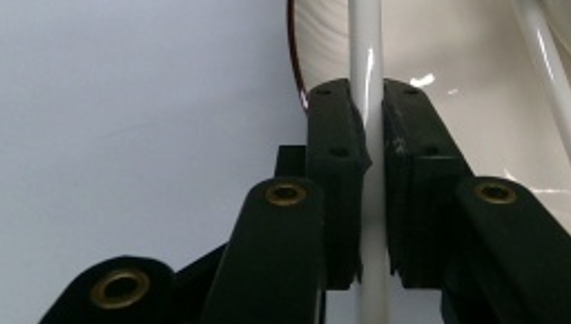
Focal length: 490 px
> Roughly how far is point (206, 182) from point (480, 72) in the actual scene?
95 mm
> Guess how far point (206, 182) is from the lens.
153 mm
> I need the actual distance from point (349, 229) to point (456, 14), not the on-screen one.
108 mm
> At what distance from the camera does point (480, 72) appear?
152 mm
